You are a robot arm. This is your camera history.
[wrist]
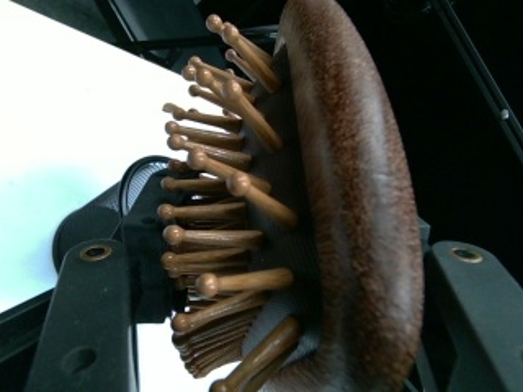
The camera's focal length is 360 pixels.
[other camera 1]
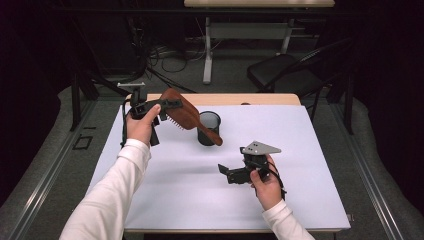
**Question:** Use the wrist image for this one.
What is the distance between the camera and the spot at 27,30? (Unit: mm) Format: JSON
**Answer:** {"value_mm": 337}

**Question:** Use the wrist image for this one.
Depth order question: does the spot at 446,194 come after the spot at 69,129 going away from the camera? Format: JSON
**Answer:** {"value": true}

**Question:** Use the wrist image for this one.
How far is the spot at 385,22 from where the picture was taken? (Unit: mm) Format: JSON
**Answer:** {"value_mm": 1226}

